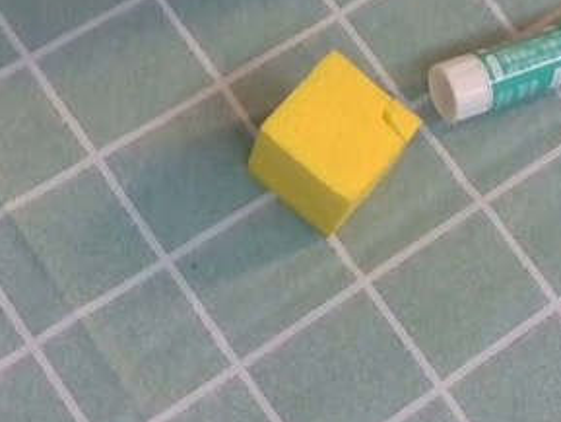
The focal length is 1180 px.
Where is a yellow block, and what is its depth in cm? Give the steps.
Location: (338, 131)
Edges: (282, 200), (376, 86)
Size in the image = sqrt((376 - 282)**2 + (200 - 86)**2) = 148 px
Actual size ~ 4.7 cm
Depth = focal length * actual size / size in the image = 1180 * 4.7 / 148 = 37.5 cm
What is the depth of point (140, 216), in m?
0.369
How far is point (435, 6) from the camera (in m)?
0.406
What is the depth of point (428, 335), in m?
0.370
